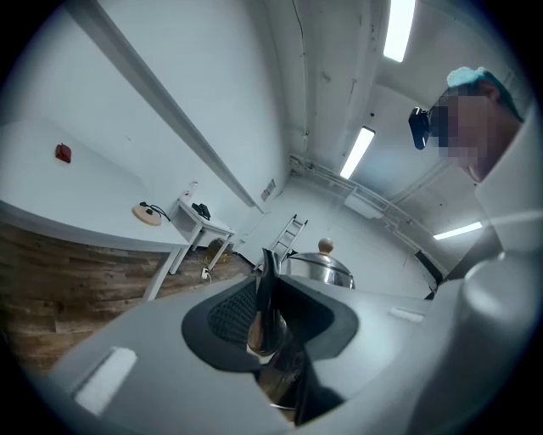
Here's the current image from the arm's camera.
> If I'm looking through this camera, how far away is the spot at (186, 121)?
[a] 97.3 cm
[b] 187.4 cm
[a]
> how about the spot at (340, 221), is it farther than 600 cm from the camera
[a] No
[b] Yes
[a]
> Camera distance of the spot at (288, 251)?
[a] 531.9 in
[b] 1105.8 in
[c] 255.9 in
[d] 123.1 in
[d]
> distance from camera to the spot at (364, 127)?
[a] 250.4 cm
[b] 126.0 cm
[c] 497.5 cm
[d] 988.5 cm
[b]
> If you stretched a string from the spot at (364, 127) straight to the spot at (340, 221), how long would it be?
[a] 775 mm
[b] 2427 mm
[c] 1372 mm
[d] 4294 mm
[b]
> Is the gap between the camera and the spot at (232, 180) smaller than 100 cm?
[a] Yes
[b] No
[b]
